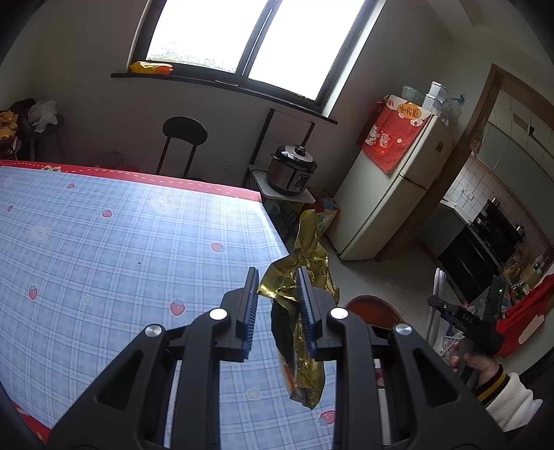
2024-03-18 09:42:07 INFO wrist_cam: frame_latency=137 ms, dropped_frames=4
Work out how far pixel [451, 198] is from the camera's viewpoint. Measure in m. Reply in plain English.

2.7 metres from the camera.

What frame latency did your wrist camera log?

The logged frame latency was 137 ms.

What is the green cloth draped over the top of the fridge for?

The cloth draped over the fridge is red, not green, and I can't tell for certain what it's for.

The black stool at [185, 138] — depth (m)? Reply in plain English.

Its depth is about 0.9 metres.

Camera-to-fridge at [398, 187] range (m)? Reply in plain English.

1.3 metres or so.

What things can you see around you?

I can see a checked tablecloth on a large table, a shiny gold wrapper, a black chair or stool, a cooker pot, a fridge with a cloth on it, a window, and part of a person's arm.

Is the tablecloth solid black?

No, the tablecloth is pale blue and white with a red border.

